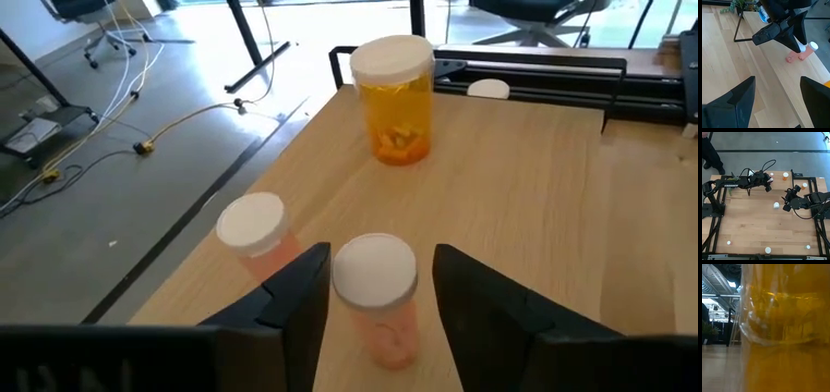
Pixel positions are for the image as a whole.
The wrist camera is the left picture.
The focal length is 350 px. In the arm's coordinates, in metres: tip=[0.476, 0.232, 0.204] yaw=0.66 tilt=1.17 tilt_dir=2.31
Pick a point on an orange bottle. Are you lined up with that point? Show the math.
Orange bottle: at (397, 98)
Where the gripper would land if it went straight down: (385, 260)
Offset right in the picture ≈ 0.013 m
Offset up in the picture ≈ 0.110 m
Picture right, in the arm's axes = (cos(yaw), sin(yaw)) = (cos(0.66), sin(0.66)) = (0.790, 0.613)
Picture up, in the arm's axes = (-sin(yaw), cos(yaw)) = (-0.613, 0.790)
Move = offset right × picture right + offset up × picture up = 0.013 × (0.790, 0.613) + 0.110 × (-0.613, 0.790) = (-0.057, 0.095) m
Target = tip + move = (0.476, 0.232) + (-0.057, 0.095) = (0.419, 0.327) m
Length of the move = √((-0.057)² + 0.095²) = 0.111 m
Lined up (within 0.02 m)? 0.111 ≥ 0.02, so no
